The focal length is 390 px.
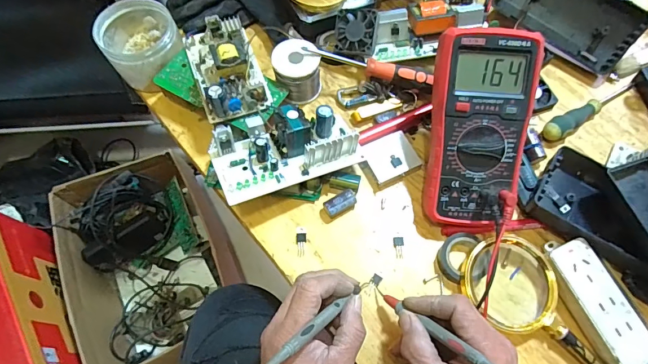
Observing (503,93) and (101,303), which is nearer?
(503,93)

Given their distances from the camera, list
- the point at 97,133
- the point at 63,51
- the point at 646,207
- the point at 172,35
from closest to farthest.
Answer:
the point at 646,207 → the point at 172,35 → the point at 63,51 → the point at 97,133

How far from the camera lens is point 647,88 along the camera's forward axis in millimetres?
456

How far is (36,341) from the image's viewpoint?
644 millimetres

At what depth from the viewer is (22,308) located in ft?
2.179

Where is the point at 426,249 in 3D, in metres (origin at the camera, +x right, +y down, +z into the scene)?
(0.105, 0.069, 0.394)

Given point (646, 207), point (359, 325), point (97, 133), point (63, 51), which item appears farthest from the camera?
point (97, 133)

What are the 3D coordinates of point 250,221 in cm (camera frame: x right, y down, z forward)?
(-7.5, 4.1, 41.3)

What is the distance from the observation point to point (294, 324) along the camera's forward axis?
0.302 m

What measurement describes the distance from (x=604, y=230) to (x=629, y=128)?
15.7cm

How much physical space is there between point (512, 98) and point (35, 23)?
0.746 meters

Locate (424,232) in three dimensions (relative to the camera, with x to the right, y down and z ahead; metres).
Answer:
(0.106, 0.053, 0.401)

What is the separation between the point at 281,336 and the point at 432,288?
0.160 m

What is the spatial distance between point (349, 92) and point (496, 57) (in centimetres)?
17.8

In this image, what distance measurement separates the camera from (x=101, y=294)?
81.9 cm

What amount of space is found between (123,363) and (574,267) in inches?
29.90

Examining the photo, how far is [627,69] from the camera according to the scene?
46.9 cm

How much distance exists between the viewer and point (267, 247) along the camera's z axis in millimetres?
402

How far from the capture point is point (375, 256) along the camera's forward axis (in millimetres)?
394

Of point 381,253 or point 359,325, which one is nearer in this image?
point 359,325

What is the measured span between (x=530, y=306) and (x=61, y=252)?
793 millimetres

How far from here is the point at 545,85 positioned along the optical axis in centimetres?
45.9

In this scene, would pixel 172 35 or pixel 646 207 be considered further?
pixel 172 35
